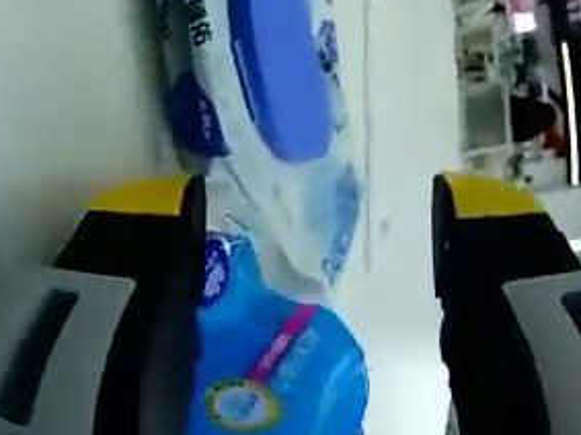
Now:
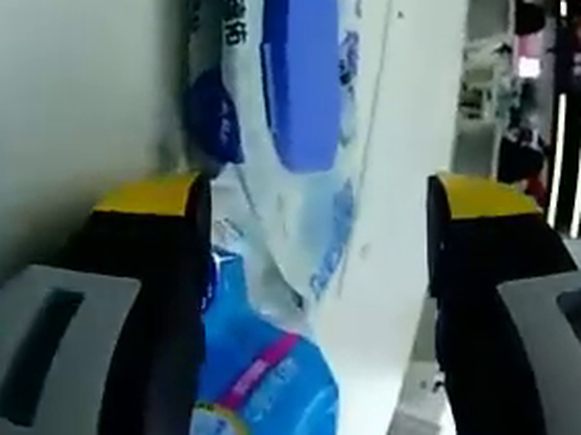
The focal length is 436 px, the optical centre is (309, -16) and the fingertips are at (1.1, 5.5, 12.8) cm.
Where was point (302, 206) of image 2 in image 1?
[302, 194]
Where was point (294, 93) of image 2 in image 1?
[273, 86]
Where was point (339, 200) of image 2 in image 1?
[342, 184]
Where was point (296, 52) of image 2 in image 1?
[267, 46]
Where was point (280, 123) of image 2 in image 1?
[264, 116]
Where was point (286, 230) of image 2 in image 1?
[289, 218]
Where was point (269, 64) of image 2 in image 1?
[243, 62]
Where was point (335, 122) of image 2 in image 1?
[324, 109]
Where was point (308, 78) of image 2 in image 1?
[286, 70]
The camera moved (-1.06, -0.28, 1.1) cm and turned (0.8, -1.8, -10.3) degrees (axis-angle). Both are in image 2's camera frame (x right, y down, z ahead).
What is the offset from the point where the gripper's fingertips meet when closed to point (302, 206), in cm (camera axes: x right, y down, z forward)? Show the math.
In image 1: (302, 194)
Lens distortion: too large to triangulate
Depth ≈ 15.1 cm
Right of the camera ≈ -0.3 cm
Down from the camera ≈ 8.5 cm
From the fingertips = (right, down, depth) − fingertips = (-0.3, 8.5, 15.1) − (1.1, 5.5, 12.8) = (-1.4, 3.0, 2.3) cm
Between the fingers? no
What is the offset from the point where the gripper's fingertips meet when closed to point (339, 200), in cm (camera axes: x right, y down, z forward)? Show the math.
In image 1: (342, 184)
Lens distortion: too large to triangulate
Depth ≈ 18.8 cm
Right of the camera ≈ 1.4 cm
Down from the camera ≈ 10.2 cm
From the fingertips = (right, down, depth) − fingertips = (1.4, 10.2, 18.8) − (1.1, 5.5, 12.8) = (0.3, 4.7, 6.0) cm
Between the fingers? no
